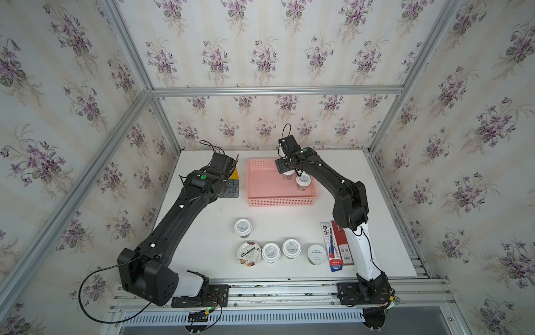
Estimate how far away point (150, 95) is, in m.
0.942
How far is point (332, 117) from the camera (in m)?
1.121
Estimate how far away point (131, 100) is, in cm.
85.0
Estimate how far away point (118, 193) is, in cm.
78.4
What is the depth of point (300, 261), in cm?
82.3
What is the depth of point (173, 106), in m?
1.037
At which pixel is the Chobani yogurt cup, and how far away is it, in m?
(249, 253), 0.799 m
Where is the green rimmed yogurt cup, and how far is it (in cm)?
(316, 254), 78.8 cm
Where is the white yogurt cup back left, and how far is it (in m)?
(243, 227), 0.848 m
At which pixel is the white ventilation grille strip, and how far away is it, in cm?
(315, 318), 70.9 cm
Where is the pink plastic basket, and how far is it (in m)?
(264, 189), 1.046 m
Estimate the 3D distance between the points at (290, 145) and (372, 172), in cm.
60.0
